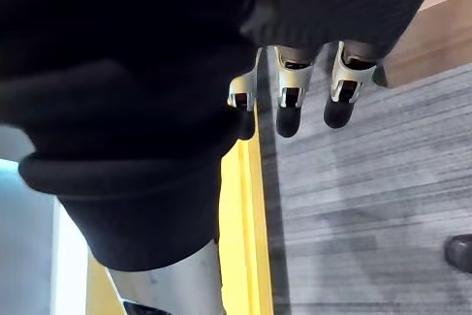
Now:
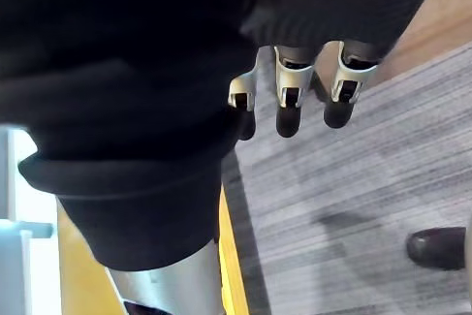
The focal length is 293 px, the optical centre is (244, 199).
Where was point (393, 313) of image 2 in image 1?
[419, 314]
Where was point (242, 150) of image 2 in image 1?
hidden
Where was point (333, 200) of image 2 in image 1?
[372, 190]
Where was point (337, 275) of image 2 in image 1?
[364, 268]
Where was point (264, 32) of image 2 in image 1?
on the gripper
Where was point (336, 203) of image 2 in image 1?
[375, 194]
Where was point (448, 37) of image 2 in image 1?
out of view
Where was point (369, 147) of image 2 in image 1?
[421, 140]
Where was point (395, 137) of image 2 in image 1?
[452, 131]
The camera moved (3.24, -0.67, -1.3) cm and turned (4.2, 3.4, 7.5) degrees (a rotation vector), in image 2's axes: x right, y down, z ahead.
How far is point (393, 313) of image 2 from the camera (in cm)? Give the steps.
Same point in image 1: (419, 314)
Lens distortion: small
With the camera's turn undone = (419, 314) rotated by (-4.2, -3.4, -7.5) degrees = (415, 312)
Parallax in x = 415 - 393 = 22 px
Pixels from centre = 415 - 244 = 171 px
Depth = (focal length × move right - pixels from centre × move ahead) / parallax = (293 × 3.24 - 171 × (-1.3)) / 22 = (949.32 - (-222.3)) / 22 = 1171.62 / 22 = 53.3 cm
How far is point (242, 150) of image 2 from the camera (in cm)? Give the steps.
Same point in image 1: hidden, so can't triangulate
Estimated depth ≈ 76.0 cm
